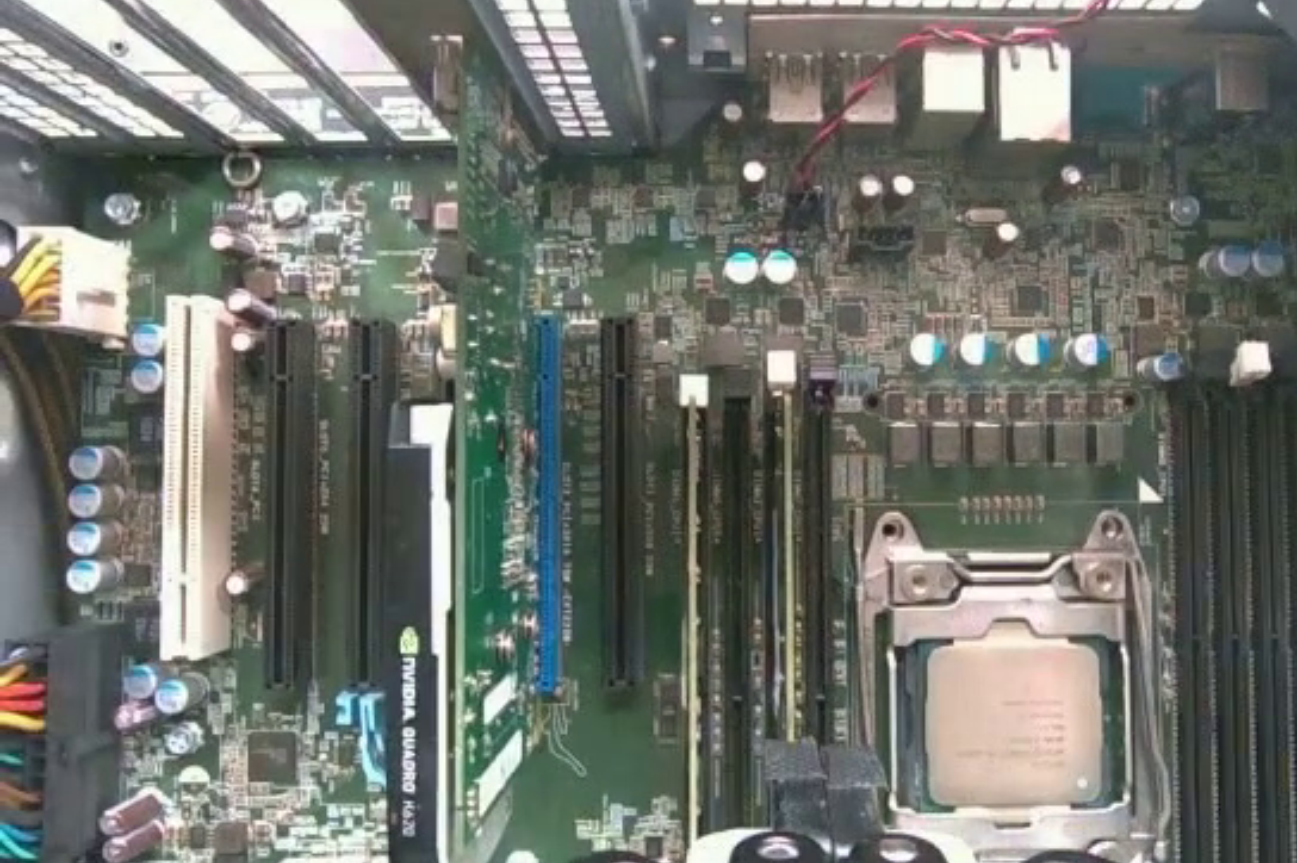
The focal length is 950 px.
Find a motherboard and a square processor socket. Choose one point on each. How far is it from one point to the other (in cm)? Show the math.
Motherboard: pixel (549, 487), depth ≈ 23.0 cm
Square processor socket: pixel (1014, 697), depth ≈ 23.1 cm
Offset across the image ≈ 12.4 cm
Depth offset = 23.1 - 23.0 = 0.1 cm
Total distance = √(offset across the image² + depth offset²) = √(12.4² + 0.1²) = 12.4 cm
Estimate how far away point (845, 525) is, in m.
0.24
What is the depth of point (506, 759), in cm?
19.3
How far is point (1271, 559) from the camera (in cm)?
23.8
